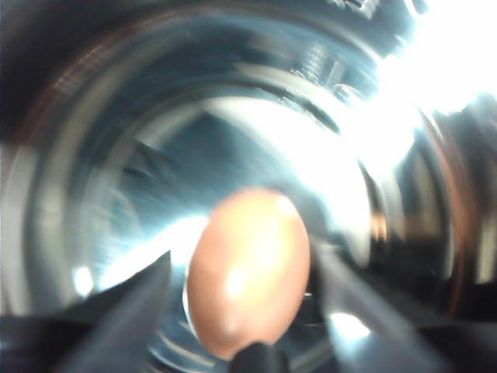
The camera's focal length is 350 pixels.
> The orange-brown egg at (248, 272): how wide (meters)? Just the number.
0.046
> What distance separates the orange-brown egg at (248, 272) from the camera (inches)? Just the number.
5.0
